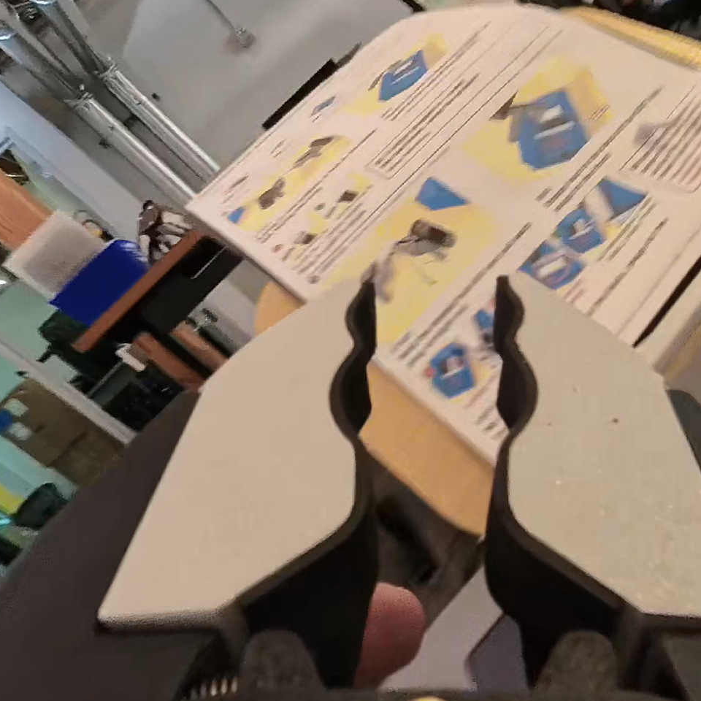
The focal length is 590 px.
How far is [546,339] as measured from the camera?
0.100m

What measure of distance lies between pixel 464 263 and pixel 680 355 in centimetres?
13.3

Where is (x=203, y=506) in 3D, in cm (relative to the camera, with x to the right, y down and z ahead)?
(-1.8, 1.9, 7.8)

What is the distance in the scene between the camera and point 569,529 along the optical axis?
0.224 ft

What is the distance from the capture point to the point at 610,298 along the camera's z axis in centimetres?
30.1

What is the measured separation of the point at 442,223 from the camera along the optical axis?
36.5 cm

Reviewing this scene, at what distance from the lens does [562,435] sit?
0.266 feet

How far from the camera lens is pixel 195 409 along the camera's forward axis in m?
0.093

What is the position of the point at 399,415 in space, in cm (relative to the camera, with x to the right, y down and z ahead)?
(3.0, 3.5, 32.6)

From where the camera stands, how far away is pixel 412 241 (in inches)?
14.48

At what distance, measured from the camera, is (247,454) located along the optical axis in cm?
8.4

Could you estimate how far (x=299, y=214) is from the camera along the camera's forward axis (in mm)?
420

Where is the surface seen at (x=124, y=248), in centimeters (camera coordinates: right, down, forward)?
(-52.5, -24.9, 149.5)
